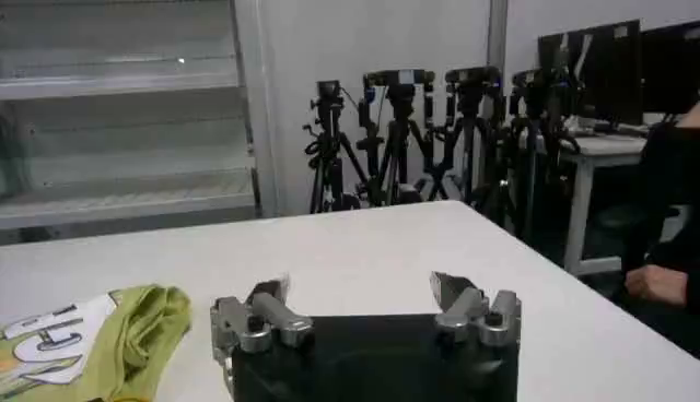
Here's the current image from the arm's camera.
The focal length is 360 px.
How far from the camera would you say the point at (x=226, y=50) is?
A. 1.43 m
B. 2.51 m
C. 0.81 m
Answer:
A.
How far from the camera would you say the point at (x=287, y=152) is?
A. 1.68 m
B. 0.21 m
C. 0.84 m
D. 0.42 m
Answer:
A.
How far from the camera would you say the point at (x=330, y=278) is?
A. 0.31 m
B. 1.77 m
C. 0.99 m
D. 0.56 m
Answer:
D.
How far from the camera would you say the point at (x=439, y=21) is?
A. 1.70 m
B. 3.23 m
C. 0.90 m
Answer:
A.
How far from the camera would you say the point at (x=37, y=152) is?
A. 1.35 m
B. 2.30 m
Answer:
A.
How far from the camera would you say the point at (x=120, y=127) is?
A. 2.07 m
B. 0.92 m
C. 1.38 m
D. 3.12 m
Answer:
C.
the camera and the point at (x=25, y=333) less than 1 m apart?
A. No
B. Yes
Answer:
B.
